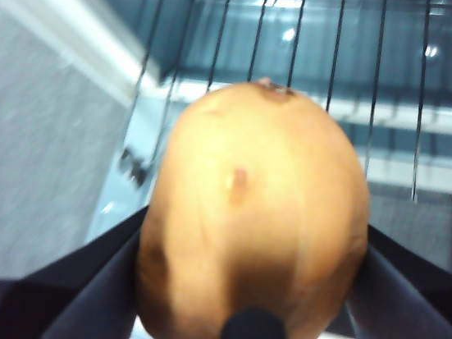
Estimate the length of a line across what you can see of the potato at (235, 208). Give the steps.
Real size ~ 5.5 cm
Endpoints: (148, 208), (368, 208)
Size in the image = 368 - 148 = 220 px
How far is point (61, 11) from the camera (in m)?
0.170
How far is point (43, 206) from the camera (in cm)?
29.7
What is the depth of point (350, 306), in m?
0.112
